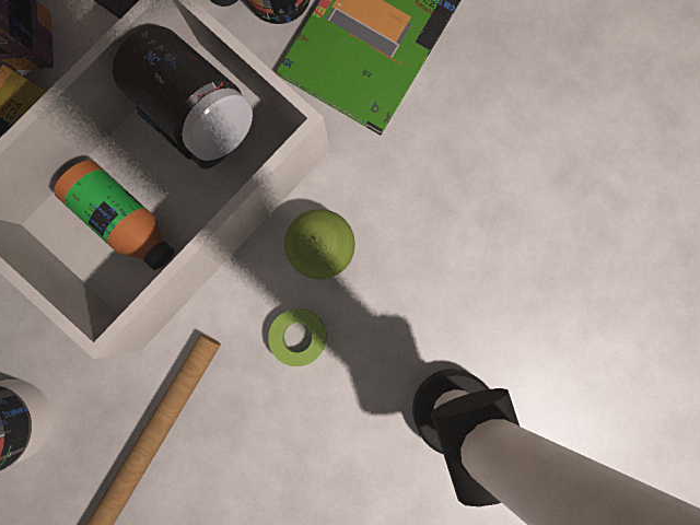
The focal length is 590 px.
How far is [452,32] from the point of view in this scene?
677mm

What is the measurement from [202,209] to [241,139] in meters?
0.125

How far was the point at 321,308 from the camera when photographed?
2.159 feet

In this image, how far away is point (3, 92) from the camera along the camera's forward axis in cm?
65.1

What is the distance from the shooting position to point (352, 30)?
0.664 meters

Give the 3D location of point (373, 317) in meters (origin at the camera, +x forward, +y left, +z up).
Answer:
(0.656, -0.026, -0.062)

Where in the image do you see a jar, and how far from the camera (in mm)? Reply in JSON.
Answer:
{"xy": [182, 92], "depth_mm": 517}

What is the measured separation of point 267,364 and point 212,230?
18.3cm

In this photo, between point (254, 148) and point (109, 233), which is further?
point (254, 148)

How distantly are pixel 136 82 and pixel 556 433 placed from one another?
0.558 m

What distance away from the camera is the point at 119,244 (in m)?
0.615

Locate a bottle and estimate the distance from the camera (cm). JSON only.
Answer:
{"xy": [113, 213], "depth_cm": 61.2}

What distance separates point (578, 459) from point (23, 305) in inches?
23.45

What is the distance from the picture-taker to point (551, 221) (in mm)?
660

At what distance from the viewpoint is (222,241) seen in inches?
23.19

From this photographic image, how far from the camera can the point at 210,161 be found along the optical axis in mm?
639

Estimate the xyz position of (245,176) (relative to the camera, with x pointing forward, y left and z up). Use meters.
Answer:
(0.666, 0.116, 0.096)

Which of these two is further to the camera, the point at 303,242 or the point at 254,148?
the point at 254,148
